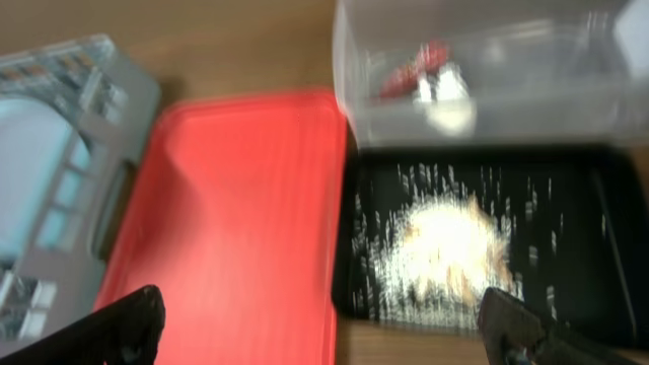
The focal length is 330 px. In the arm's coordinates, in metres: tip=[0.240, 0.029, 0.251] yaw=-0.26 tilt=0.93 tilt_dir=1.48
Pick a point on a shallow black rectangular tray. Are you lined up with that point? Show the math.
Shallow black rectangular tray: at (595, 272)
Where the gripper would land if lowered vertically: (379, 339)
Offset right in the picture ≈ 0.200 m
Offset up in the picture ≈ 0.055 m
Picture right, in the arm's axes = (cos(yaw), sin(yaw)) = (cos(-0.26), sin(-0.26)) = (0.966, -0.257)
Picture up, in the arm's axes = (-sin(yaw), cos(yaw)) = (0.257, 0.966)
Move = offset right × picture right + offset up × picture up = 0.200 × (0.966, -0.257) + 0.055 × (0.257, 0.966) = (0.207, 0.002) m
Goal = tip + move = (0.240, 0.029) + (0.207, 0.002) = (0.447, 0.031) m
Distance to move = √(0.207² + 0.002²) = 0.207 m
Lined up (within 0.02 m)? 0.207 ≥ 0.02, so no
